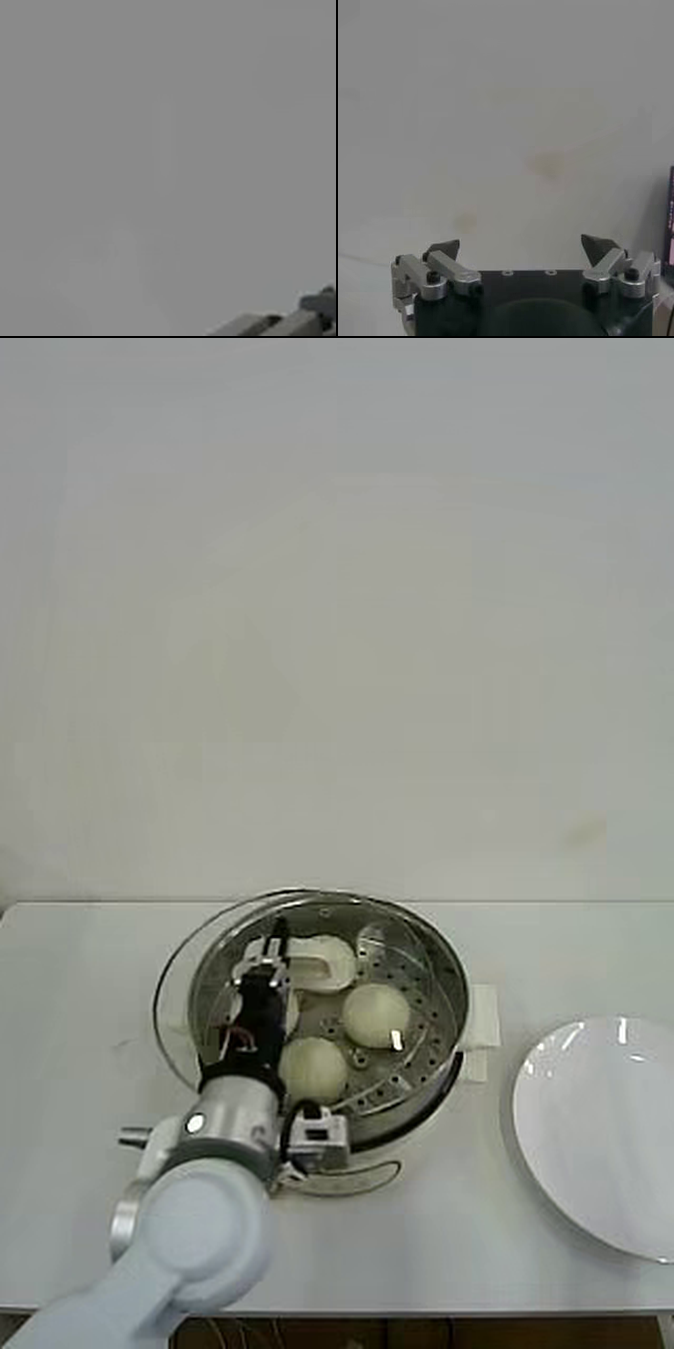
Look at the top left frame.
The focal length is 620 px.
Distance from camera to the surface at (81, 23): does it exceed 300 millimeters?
yes
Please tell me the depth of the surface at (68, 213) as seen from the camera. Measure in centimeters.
around 60.2 centimeters
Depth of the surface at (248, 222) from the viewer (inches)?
around 22.3 inches
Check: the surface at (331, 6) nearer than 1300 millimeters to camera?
yes
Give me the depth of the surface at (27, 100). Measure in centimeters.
around 60.5 centimeters
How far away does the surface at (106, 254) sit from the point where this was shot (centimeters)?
around 59.6 centimeters
